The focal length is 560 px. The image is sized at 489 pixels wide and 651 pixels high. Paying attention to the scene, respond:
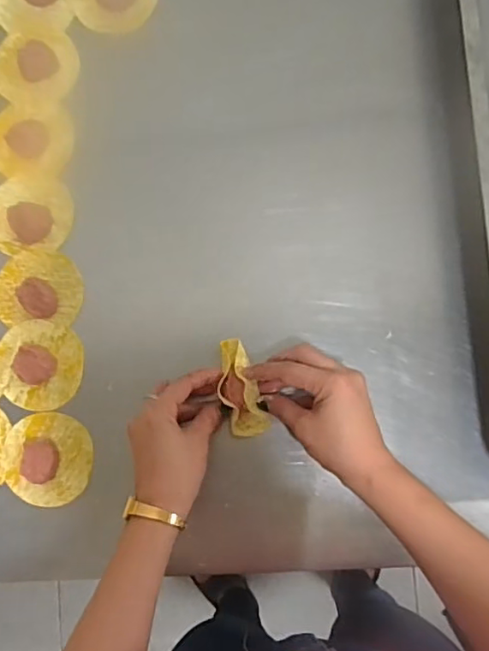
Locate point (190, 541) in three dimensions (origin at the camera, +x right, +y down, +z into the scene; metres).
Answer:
(-0.046, 0.188, 0.467)

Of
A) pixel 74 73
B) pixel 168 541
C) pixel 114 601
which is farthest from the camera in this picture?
pixel 74 73

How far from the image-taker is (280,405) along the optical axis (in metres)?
0.461

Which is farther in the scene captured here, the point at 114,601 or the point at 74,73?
the point at 74,73

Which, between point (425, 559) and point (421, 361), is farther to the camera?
point (421, 361)

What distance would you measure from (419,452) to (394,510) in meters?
0.114

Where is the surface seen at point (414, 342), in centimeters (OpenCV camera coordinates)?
(14.5, 1.9, 51.9)

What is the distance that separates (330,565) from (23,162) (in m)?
0.463

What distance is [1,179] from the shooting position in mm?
538

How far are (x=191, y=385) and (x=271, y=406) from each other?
2.69 inches

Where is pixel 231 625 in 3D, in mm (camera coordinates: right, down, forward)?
(-12, 332, 584)

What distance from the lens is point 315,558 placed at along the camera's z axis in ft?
1.535

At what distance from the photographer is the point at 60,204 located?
537 mm

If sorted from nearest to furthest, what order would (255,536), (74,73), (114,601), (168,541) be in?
1. (114,601)
2. (168,541)
3. (255,536)
4. (74,73)

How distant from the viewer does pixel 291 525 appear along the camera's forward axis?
475mm

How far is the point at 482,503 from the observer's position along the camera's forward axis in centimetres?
48.1

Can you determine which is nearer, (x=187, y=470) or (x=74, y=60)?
(x=187, y=470)

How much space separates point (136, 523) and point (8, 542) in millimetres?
148

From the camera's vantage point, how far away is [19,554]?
0.453 metres

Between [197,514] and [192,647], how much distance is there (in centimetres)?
19.0

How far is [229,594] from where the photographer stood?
1112 millimetres

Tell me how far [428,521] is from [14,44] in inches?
22.03

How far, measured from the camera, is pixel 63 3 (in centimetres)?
57.3
